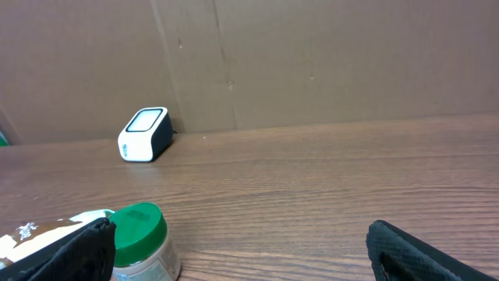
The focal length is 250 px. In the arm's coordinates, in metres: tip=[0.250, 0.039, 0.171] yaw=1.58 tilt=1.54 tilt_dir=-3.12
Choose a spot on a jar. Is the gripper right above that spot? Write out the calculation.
Jar: pixel (146, 257)
Spot straight below the gripper: below the image
Error right in the image ≈ -0.118 m
Error up in the image ≈ 0.097 m
Image right, in the arm's axes = (cos(yaw), sin(yaw)) = (cos(1.58), sin(1.58)) = (-0.009, 1.000)
Image up, in the arm's axes = (-sin(yaw), cos(yaw)) = (-1.000, -0.009)
Move = error right × image right + error up × image up = -0.118 × (-0.009, 1.000) + 0.097 × (-1.000, -0.009) = (-0.096, -0.119) m
Target = tip + move = (0.250, 0.039) + (-0.096, -0.119) = (0.154, -0.080) m
Length of the move = √((-0.096)² + (-0.119)²) = 0.153 m
Lined up (within 0.02 m)? 0.153 ≥ 0.02, so no
